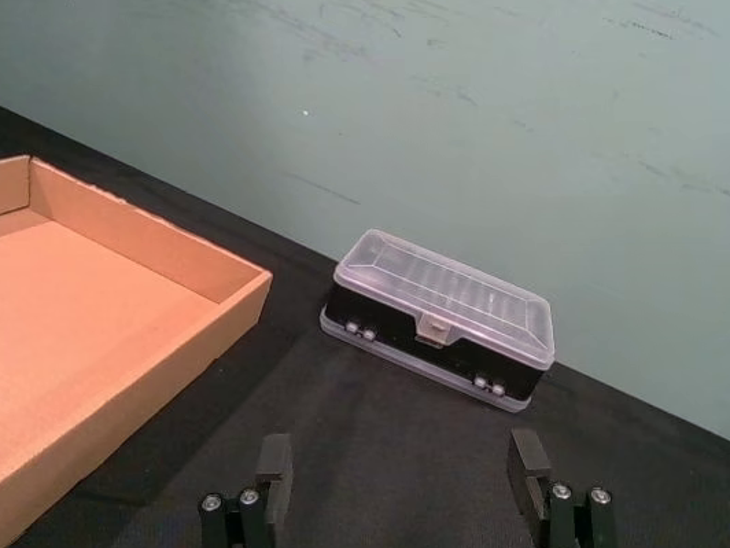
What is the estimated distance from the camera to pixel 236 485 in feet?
0.830

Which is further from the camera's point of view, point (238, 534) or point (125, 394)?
point (125, 394)

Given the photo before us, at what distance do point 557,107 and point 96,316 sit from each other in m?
0.526

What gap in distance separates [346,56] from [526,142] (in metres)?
0.245

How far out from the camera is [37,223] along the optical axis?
14.73 inches

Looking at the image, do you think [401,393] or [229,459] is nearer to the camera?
[229,459]

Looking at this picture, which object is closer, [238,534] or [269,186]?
[238,534]

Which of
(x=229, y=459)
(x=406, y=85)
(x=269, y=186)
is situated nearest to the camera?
(x=229, y=459)

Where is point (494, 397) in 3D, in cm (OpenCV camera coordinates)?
(8.7, 8.2, 36.4)

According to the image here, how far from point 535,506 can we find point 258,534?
0.068 meters

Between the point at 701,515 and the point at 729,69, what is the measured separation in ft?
1.449

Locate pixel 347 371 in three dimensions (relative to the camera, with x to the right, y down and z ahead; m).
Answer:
(-0.011, 0.063, 0.352)

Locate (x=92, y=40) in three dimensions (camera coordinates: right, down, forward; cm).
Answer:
(-40.1, -34.4, 77.7)

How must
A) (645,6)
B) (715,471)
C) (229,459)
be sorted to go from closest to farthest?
(229,459) → (715,471) → (645,6)

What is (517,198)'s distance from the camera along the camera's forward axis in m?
0.665

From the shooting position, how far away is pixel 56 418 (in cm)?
24.9

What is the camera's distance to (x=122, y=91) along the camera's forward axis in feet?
2.597

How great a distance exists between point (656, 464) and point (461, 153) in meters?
0.414

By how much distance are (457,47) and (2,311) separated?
532 millimetres

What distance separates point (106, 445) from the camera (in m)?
0.235

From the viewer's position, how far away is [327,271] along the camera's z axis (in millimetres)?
454

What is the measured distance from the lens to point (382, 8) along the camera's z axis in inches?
24.91

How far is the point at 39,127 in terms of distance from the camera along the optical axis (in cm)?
50.9
